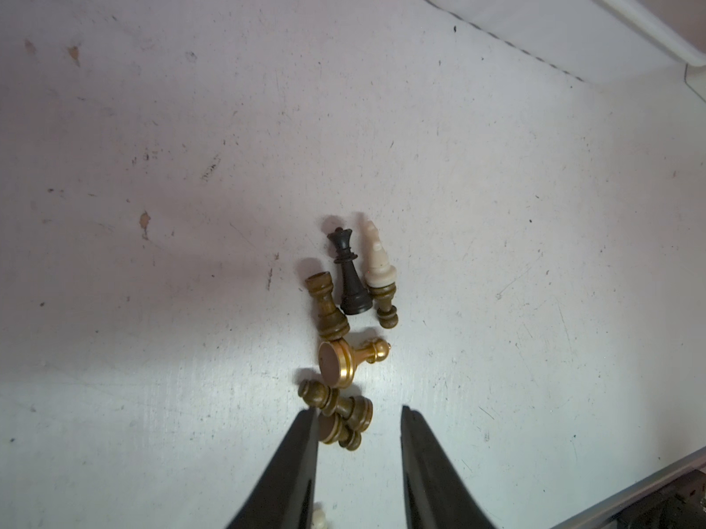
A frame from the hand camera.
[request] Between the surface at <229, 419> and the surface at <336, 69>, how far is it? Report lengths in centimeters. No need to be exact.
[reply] That's roughly 17 centimeters.
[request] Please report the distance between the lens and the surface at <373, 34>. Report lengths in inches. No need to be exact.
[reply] Close to 6 inches.
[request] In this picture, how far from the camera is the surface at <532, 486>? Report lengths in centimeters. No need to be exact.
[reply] About 25 centimeters.
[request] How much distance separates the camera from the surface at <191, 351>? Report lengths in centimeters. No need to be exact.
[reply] It's roughly 14 centimeters from the lens.
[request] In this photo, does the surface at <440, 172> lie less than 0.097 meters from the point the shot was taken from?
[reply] No.
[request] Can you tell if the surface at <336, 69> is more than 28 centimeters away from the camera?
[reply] No.
